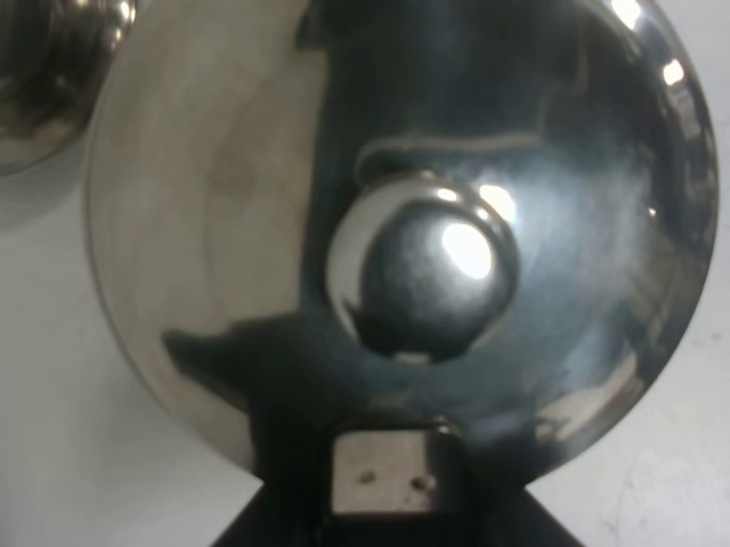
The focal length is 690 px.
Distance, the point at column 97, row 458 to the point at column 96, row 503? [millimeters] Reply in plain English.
The estimated distance from the point at column 96, row 503 to the point at column 97, row 458 is 13 mm.

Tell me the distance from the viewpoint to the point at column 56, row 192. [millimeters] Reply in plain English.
Seen from the camera, the point at column 56, row 192 lies at a depth of 205 mm.

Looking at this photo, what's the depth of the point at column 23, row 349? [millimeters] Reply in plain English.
The camera depth at the point at column 23, row 349 is 207 mm.

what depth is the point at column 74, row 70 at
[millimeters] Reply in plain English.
Along the camera's viewing axis, the point at column 74, row 70 is 196 mm out.

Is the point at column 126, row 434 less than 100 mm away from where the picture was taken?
No.

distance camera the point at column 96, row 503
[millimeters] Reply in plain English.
From the viewpoint of this photo, the point at column 96, row 503 is 204 mm away.

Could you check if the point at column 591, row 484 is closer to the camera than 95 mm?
No.

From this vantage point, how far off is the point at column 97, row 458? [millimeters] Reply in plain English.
The camera depth at the point at column 97, row 458 is 204 mm.

